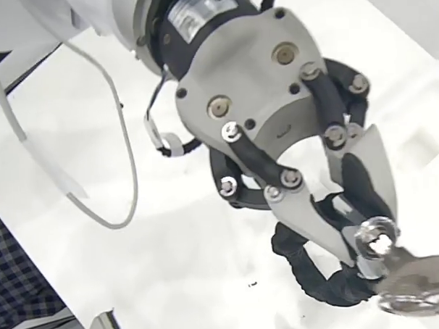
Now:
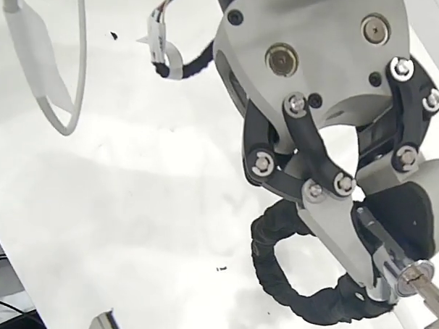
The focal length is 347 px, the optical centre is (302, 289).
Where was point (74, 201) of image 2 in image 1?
[119, 254]
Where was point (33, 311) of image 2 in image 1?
out of view
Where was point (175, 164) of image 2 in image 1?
[196, 200]
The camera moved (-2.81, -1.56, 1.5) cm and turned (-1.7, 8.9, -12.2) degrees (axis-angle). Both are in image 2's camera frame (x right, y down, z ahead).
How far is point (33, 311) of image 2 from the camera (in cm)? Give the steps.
In image 1: out of view, so can't triangulate
Depth by eye ≈ 63.7 cm
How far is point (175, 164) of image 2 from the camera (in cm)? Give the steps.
In image 1: (196, 200)
Lens distortion: small
Without the rotation = (196, 200) rotated by (1.7, -8.9, 12.2) degrees = (157, 156)
Disparity in x = 157 - 175 = -18 px
Pixels from centre = 157 - 302 = -145 px
Depth = (focal length · move right - pixels from centre · move ahead) / disparity = (347 · (-2.81) - (-145) · 1.5) / (-18) = (-975.07 - (-217.5)) / (-18) = -757.57 / (-18) = 42.1 cm
